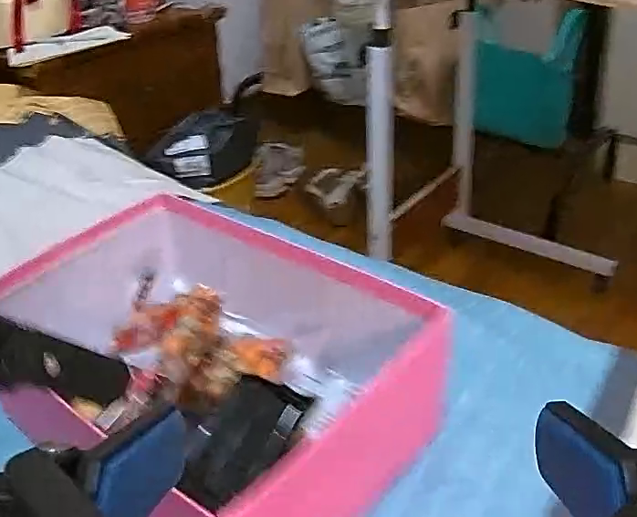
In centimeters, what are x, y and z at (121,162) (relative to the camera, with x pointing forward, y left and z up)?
(92.2, 27.6, 13.4)

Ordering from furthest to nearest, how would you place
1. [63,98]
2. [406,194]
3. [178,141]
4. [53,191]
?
[406,194] > [178,141] > [63,98] > [53,191]

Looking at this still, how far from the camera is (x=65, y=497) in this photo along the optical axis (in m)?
0.080

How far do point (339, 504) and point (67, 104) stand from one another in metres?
0.991

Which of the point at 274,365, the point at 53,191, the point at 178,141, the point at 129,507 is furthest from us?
the point at 178,141

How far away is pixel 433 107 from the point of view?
1.592 metres

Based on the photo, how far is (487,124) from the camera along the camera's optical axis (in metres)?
1.487

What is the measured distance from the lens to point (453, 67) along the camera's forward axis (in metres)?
1.520

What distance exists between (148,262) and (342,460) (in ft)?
0.992

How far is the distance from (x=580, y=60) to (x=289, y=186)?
0.810 meters

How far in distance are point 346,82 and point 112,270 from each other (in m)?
1.297

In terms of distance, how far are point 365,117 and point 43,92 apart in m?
1.041

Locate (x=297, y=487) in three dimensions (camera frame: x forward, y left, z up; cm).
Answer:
(32.9, 1.1, -11.5)

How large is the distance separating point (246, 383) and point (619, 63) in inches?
58.20

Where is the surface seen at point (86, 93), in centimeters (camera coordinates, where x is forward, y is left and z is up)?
(121.7, 44.3, 31.2)

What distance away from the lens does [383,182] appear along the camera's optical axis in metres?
1.138

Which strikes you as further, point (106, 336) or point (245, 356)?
point (106, 336)

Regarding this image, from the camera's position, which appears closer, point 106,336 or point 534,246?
point 106,336

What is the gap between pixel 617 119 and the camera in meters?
1.618

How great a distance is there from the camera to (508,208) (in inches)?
61.14

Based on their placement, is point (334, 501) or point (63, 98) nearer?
point (334, 501)

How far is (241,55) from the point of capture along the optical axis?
1959 millimetres

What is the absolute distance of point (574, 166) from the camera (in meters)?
1.423
